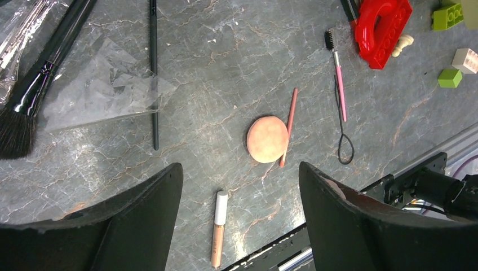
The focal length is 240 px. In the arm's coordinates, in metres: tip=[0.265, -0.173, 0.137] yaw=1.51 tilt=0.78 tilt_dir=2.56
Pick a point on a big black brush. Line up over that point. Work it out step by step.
Big black brush: at (18, 112)
Going straight down, the gripper lands at: (187, 129)
Offset right in the picture ~ -0.133 m
Offset up in the picture ~ 0.030 m
Picture right, in the arm's axes = (cos(yaw), sin(yaw)) = (cos(1.51), sin(1.51)) = (0.061, 0.998)
Picture up, in the arm's axes = (-sin(yaw), cos(yaw)) = (-0.998, 0.061)
Move = offset right * picture right + offset up * picture up = -0.133 * (0.061, 0.998) + 0.030 * (-0.998, 0.061) = (-0.038, -0.131) m
New position = tip + move = (0.265, -0.173) + (-0.038, -0.131) = (0.227, -0.304) m
Distance to move = sqrt((-0.038)**2 + (-0.131)**2) = 0.136 m
Already lined up (within 0.02 m)? 0.136 >= 0.02, so no
